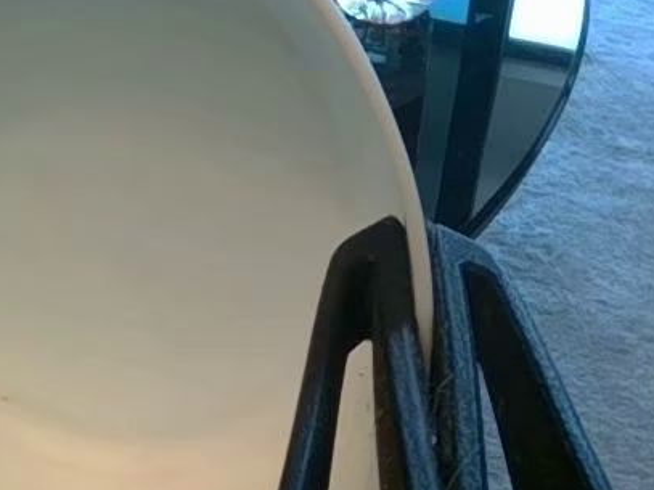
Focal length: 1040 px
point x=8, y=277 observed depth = 17.4 cm.
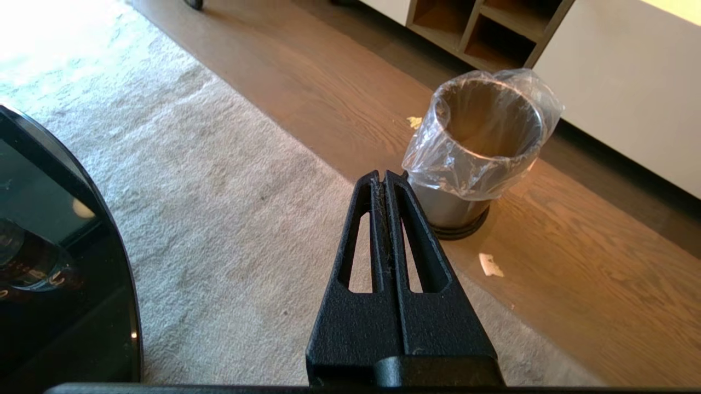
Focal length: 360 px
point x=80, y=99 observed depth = 100.4 cm.
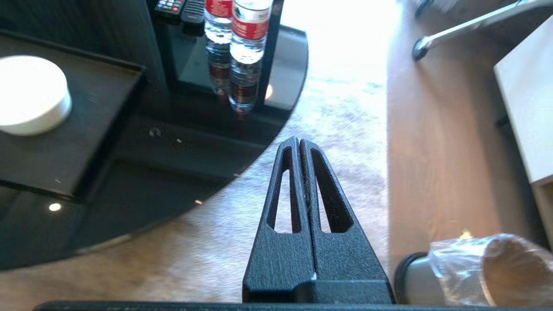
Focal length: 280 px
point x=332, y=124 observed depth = 107.8 cm.
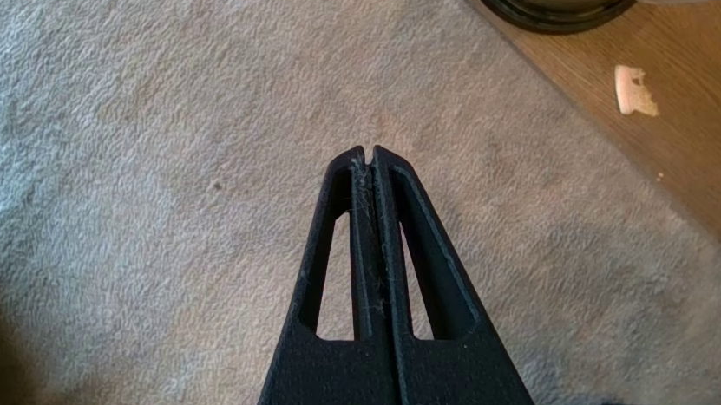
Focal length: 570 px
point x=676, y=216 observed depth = 66.1 cm.
